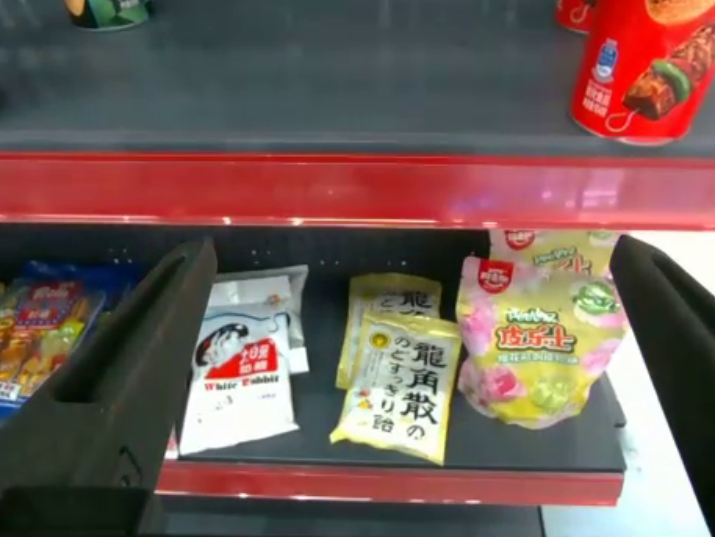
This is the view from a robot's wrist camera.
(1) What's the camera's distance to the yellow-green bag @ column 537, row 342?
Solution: 54.6 cm
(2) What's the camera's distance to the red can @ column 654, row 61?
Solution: 24.1 cm
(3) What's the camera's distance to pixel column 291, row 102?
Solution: 31.3 cm
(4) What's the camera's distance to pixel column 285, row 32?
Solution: 40.1 cm
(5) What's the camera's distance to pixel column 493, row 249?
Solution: 56.7 cm
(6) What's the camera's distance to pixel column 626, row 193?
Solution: 27.7 cm
